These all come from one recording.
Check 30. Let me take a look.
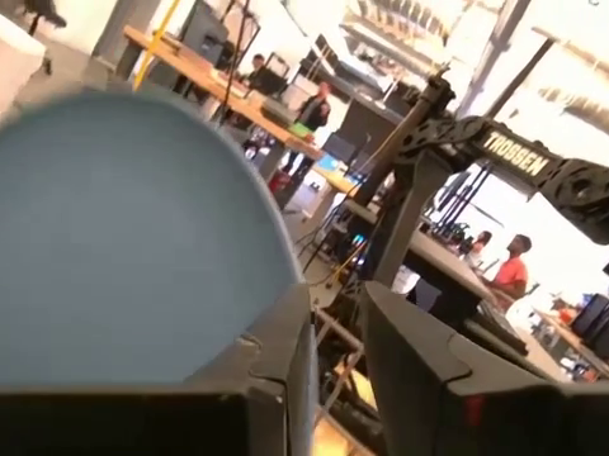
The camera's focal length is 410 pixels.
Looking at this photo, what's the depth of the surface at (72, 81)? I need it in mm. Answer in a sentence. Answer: The surface at (72, 81) sits about 4073 mm away.
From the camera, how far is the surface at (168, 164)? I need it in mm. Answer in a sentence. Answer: The surface at (168, 164) sits about 161 mm away.
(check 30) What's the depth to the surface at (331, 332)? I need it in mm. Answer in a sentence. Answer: The surface at (331, 332) sits about 567 mm away.
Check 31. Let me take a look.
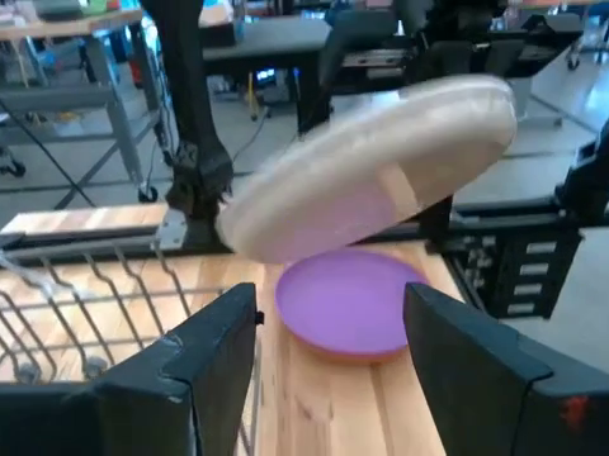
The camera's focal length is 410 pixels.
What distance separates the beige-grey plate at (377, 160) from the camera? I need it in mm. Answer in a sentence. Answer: That's 182 mm.
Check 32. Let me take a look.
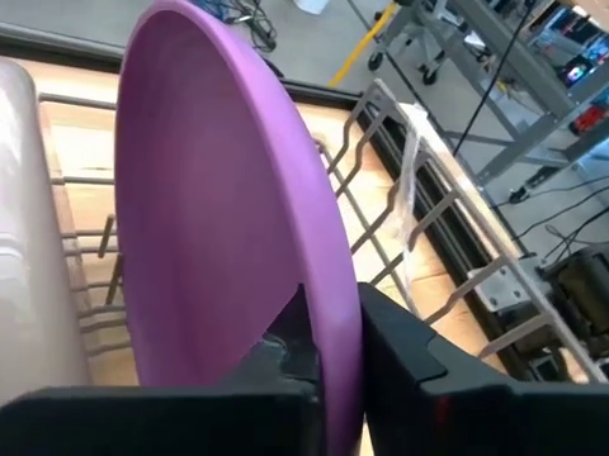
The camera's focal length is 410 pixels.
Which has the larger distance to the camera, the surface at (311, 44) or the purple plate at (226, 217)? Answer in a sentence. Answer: The surface at (311, 44) is farther.
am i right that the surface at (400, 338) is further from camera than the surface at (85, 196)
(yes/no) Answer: no
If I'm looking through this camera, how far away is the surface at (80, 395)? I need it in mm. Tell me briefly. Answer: About 34 mm from the camera.
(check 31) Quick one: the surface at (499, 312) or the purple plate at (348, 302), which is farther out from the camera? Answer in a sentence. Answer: That's the surface at (499, 312).
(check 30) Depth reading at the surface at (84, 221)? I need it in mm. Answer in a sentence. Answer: Its depth is about 163 mm.
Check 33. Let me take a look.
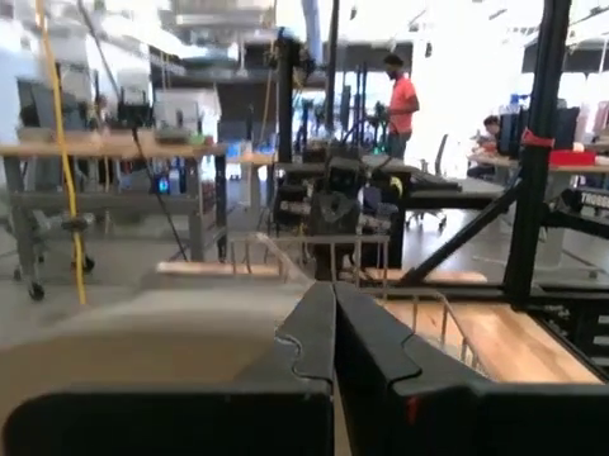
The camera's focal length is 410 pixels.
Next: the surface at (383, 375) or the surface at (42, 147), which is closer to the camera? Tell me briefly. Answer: The surface at (383, 375), it seems.
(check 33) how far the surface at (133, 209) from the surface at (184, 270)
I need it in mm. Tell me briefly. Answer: Looks like 1715 mm.
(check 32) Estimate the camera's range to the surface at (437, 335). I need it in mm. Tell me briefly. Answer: Depth: 75 mm.
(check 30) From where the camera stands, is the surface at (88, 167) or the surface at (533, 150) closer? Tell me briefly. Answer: Closer: the surface at (88, 167)
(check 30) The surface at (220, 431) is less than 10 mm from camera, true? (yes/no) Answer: no
